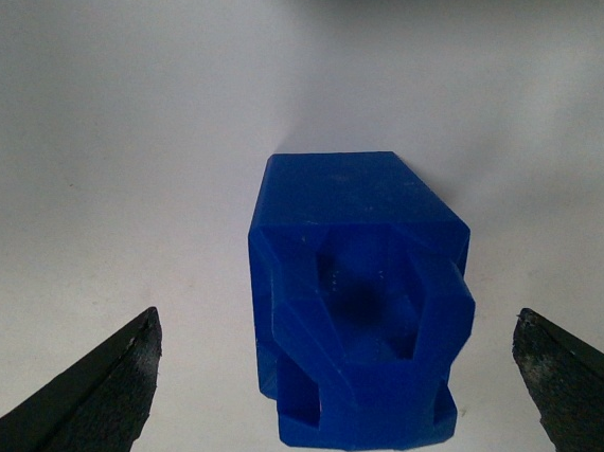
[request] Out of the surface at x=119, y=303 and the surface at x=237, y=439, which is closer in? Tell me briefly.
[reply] The surface at x=119, y=303 is the nearer one.
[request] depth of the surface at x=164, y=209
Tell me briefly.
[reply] Roughly 153 mm.
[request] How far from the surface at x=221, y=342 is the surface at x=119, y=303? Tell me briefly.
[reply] Estimated: 44 mm.
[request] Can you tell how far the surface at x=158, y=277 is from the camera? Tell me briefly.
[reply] Maybe 164 mm.
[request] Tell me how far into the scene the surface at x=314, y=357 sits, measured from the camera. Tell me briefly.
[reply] Maybe 69 mm.
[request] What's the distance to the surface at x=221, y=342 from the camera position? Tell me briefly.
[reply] 176 mm, roughly.
